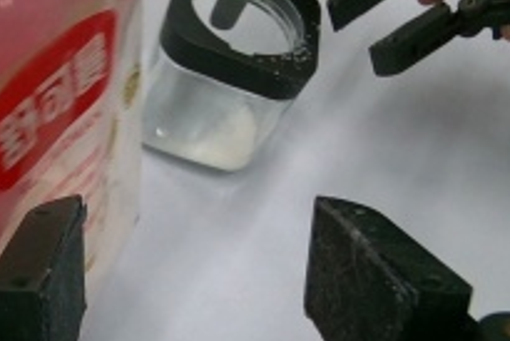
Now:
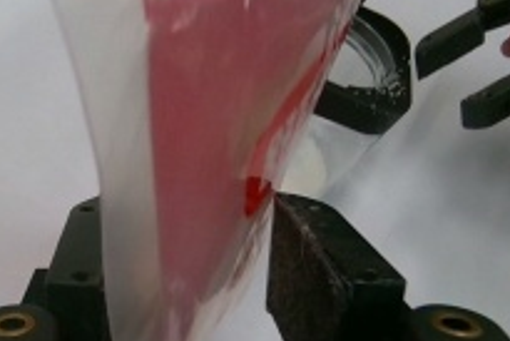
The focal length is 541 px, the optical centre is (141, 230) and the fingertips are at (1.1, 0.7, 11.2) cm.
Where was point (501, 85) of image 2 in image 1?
[405, 30]
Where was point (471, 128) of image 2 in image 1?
[383, 75]
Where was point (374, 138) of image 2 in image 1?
[287, 103]
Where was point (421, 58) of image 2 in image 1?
[334, 9]
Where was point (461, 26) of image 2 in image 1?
out of view
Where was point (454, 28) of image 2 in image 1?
out of view
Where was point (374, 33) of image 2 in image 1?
out of view
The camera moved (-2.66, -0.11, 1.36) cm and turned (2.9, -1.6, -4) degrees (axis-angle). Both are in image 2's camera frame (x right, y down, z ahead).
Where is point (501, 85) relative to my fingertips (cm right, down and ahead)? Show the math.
In image 1: (405, 30)
Lens distortion: small
Corrected for the turn = (405, 30) rotated by (-2.9, 1.6, 4) degrees = (432, 77)
Shift in x = 432 - 501 = -69 px
Pixels from centre = 432 - 141 = 291 px
Depth = (focal length · move right - pixels from centre · move ahead) / shift = (541 · (-2.66) - 291 · 1.36) / (-69) = (-1439.06 - 395.76) / (-69) = -1834.82 / (-69) = 26.6 cm
Right of the camera ≈ 17.9 cm
Down from the camera ≈ -7.2 cm
Offset = (right, down, depth) - fingertips = (17.9, -7.2, 26.6) - (1.1, 0.7, 11.2) = (16.8, -7.9, 15.4) cm
Is that point where the fingertips would close? no
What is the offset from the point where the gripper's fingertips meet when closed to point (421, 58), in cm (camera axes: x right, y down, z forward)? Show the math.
In image 1: (334, 9)
Lens distortion: small
Corrected for the turn = (334, 9) rotated by (-2.9, 1.6, 4) degrees = (361, 52)
Shift in x = 361 - 421 = -60 px
Pixels from centre = 361 - 141 = 220 px
Depth = (focal length · move right - pixels from centre · move ahead) / shift = (541 · (-2.66) - 220 · 1.36) / (-60) = (-1439.06 - 299.2) / (-60) = -1738.26 / (-60) = 29.0 cm
Right of the camera ≈ 15.2 cm
Down from the camera ≈ -9.3 cm
Offset = (right, down, depth) - fingertips = (15.2, -9.3, 29.0) - (1.1, 0.7, 11.2) = (14.1, -10.0, 17.8) cm
Is that point where the fingertips would close? no
